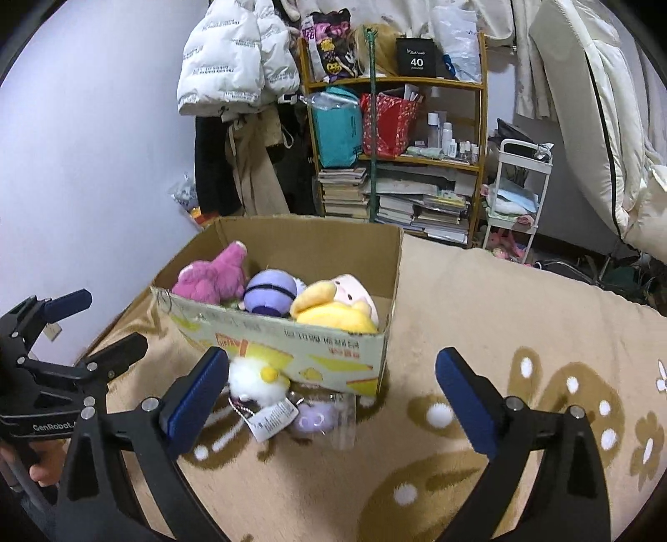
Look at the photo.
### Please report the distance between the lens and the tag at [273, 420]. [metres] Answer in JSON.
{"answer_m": 0.217}

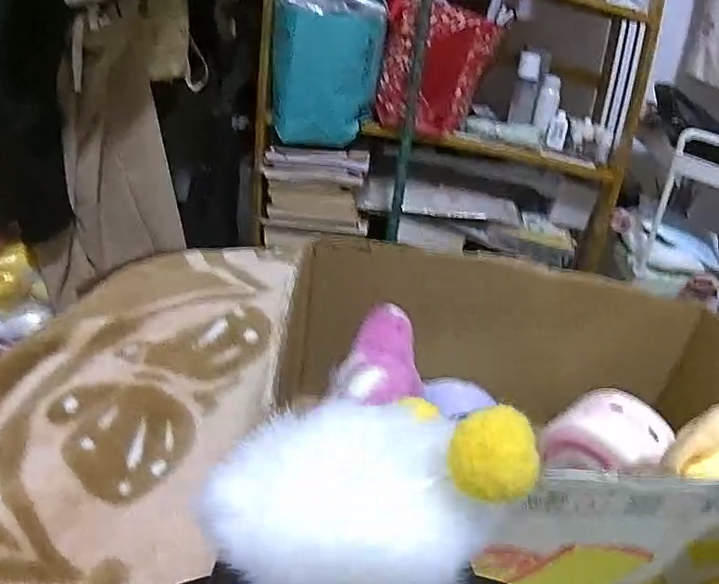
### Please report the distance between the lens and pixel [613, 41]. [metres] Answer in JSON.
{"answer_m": 1.080}

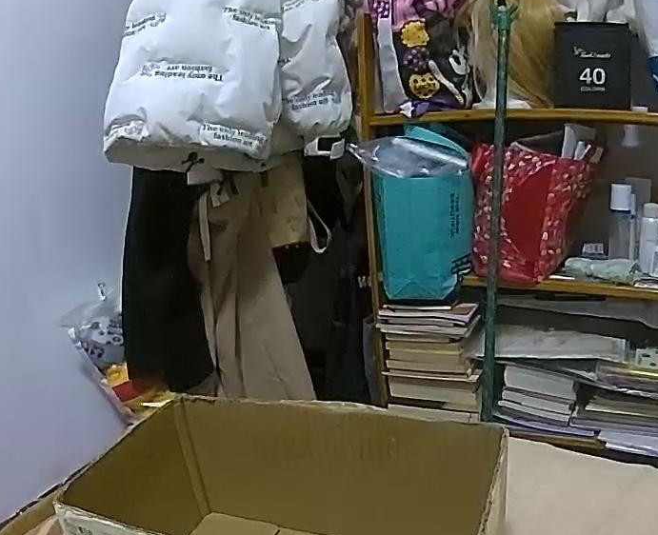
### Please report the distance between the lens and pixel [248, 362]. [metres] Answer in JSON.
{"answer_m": 1.264}

